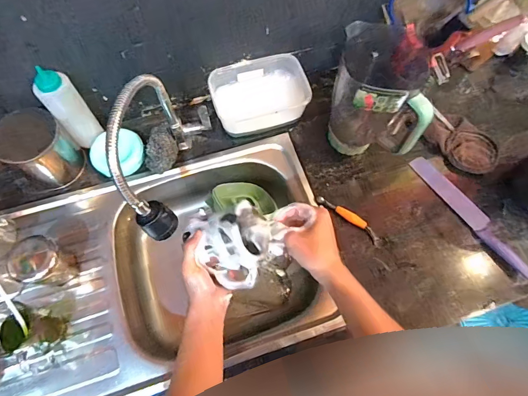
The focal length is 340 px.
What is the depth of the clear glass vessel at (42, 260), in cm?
58.9
